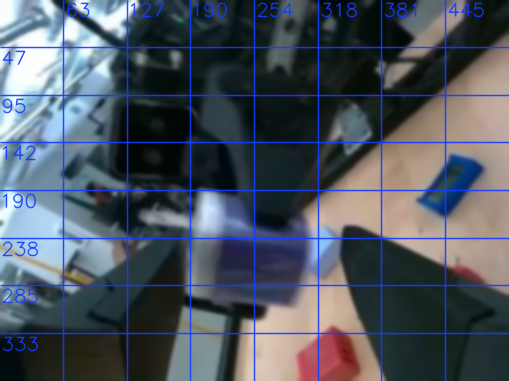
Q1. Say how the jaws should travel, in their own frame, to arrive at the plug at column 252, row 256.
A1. Left 0.2cm, down 0.7cm, forward 0.2cm

